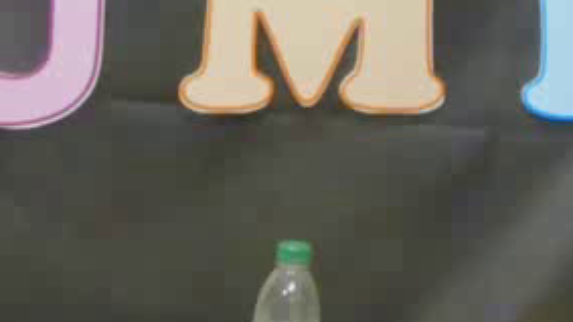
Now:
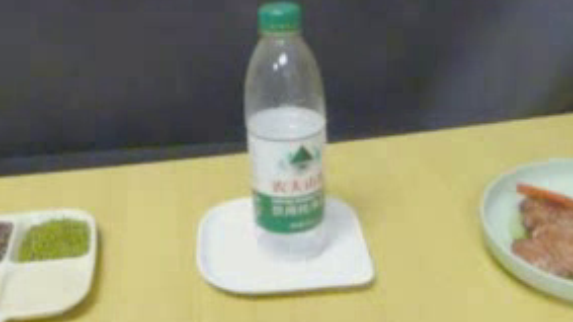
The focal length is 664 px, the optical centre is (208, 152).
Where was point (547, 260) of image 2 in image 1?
out of view
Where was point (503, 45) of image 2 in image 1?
[471, 291]
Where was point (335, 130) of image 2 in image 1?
out of view
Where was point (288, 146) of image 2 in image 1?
out of view
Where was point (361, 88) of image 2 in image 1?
out of view
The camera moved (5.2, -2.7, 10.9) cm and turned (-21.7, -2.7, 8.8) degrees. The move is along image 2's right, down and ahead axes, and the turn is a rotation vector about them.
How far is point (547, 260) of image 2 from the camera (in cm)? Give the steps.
Same point in image 1: out of view, so can't triangulate
Depth: about 46.0 cm
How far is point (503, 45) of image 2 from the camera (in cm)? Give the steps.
Same point in image 1: (471, 291)
Lens distortion: too large to triangulate
Depth: about 75.4 cm
